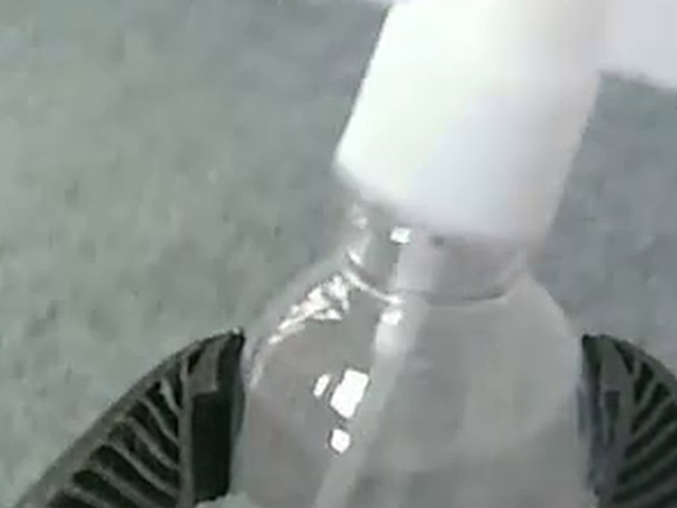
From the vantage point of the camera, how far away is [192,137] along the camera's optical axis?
467mm

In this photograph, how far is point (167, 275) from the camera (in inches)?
15.86

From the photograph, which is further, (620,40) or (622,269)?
(620,40)

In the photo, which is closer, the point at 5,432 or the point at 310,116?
the point at 5,432

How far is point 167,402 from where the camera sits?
0.373ft

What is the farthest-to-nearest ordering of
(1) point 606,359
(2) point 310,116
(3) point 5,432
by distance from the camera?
(2) point 310,116 > (3) point 5,432 > (1) point 606,359

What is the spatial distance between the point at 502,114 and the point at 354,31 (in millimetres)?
444

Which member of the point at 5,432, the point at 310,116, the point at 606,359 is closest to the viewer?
the point at 606,359

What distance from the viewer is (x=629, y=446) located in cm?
10.6

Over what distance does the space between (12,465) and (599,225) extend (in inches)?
8.79

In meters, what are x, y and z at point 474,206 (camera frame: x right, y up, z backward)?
(0.012, 0.004, -0.093)

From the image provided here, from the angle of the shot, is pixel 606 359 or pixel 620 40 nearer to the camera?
pixel 606 359

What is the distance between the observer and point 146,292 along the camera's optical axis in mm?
398

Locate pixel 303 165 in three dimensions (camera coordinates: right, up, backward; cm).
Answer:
(-1.5, 3.8, -44.4)

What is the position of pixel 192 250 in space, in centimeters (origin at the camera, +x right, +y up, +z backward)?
(-5.6, 0.2, -41.1)

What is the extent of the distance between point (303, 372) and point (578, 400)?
32mm

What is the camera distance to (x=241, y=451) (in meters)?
0.12

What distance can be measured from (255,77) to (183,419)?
40.0 cm

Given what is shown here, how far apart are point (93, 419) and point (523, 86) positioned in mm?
293

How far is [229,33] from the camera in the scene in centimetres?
52.9

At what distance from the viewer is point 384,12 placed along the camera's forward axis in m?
0.53

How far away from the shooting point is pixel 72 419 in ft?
1.18

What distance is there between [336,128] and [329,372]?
1.182 feet
